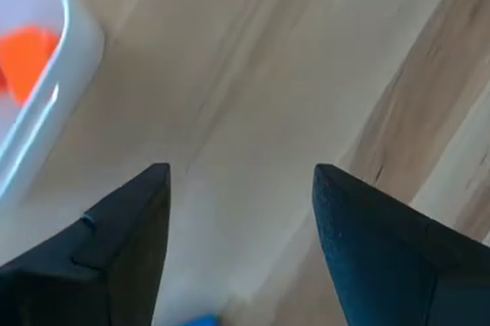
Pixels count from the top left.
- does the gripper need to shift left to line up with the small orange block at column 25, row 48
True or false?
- true
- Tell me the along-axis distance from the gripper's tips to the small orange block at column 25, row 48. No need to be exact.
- 0.09 m
